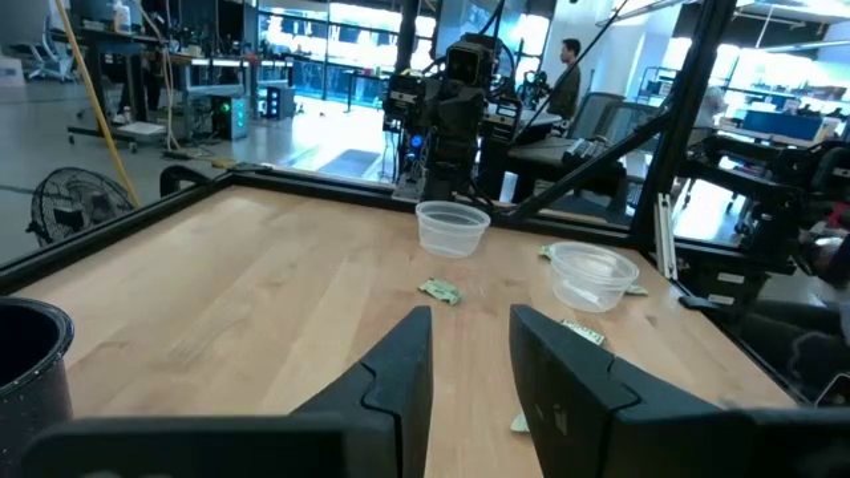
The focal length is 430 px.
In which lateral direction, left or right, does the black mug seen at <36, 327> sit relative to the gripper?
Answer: Left.
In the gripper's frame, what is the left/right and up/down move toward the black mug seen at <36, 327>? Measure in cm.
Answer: Left: 22.0 cm; down: 6.5 cm.
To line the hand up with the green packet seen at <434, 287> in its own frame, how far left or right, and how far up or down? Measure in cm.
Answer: Left: 0.4 cm; down: 16.7 cm.
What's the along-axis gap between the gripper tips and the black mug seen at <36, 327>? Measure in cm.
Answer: Approx. 10.1 cm.
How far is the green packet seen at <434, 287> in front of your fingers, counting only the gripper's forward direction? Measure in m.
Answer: Approx. 0.364 m.
